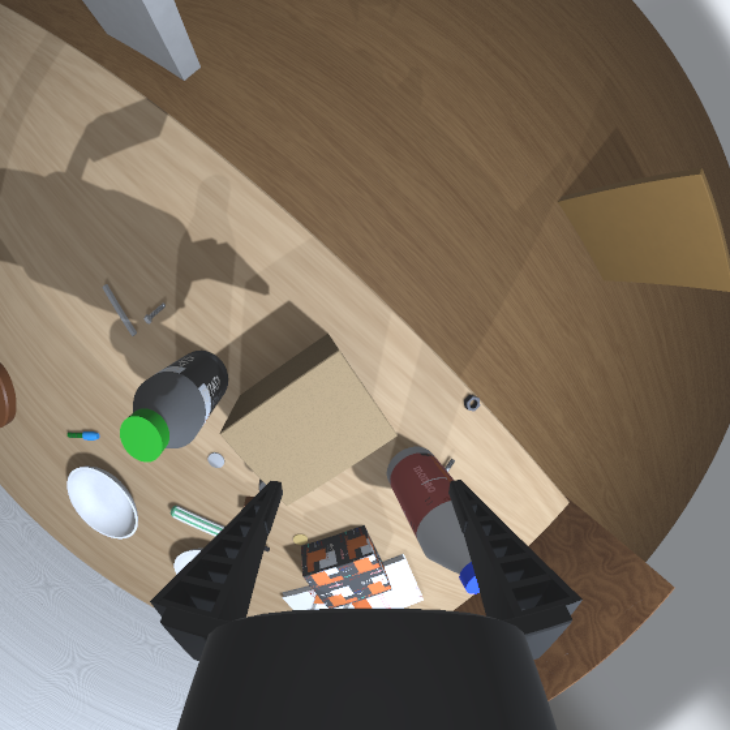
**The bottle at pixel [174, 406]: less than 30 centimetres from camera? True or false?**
True

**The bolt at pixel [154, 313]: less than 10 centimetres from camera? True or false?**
False

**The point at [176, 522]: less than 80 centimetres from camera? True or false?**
True

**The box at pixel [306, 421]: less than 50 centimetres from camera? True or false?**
True

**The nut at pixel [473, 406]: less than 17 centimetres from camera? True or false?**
False

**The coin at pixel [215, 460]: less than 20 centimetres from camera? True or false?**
False

